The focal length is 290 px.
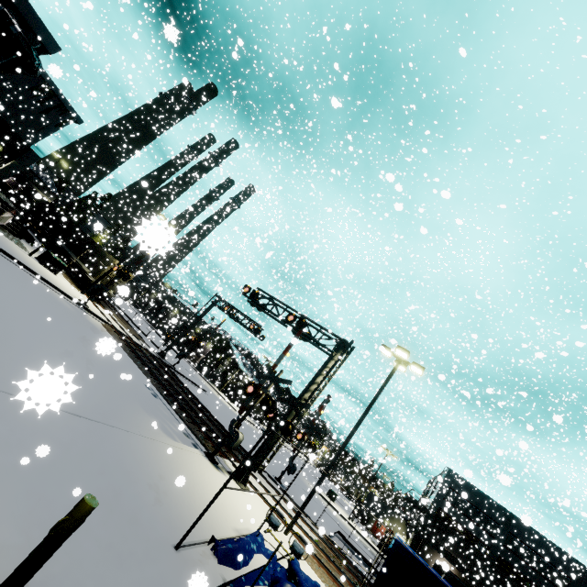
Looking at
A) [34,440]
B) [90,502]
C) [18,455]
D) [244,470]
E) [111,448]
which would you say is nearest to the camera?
[90,502]

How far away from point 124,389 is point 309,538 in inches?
467

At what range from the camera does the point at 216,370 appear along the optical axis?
59938mm

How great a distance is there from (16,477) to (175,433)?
395 inches

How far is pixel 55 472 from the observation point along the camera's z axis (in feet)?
17.6

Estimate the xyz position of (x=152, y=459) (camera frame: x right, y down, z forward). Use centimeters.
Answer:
(-425, 503, 887)

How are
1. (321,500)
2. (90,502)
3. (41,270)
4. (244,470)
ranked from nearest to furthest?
(90,502), (244,470), (41,270), (321,500)

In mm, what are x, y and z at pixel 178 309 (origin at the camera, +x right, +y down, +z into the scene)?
(-26350, 3674, 67188)

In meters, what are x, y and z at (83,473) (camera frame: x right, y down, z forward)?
(-4.24, 3.65, 5.94)

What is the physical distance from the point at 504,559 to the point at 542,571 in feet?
13.6

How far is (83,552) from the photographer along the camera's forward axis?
4.40 metres

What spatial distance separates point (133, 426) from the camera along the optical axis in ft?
35.0

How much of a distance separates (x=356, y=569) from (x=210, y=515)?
45.3ft

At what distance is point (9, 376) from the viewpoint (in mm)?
7363

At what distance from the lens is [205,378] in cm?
5506

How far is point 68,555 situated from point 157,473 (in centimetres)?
442

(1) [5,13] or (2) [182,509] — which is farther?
(1) [5,13]

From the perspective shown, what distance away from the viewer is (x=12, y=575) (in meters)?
3.15

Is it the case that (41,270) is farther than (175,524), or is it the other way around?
(41,270)

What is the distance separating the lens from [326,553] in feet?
47.3

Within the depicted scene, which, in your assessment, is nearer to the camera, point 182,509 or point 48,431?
point 48,431

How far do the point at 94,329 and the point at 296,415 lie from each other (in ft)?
46.9

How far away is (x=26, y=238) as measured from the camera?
28.0m
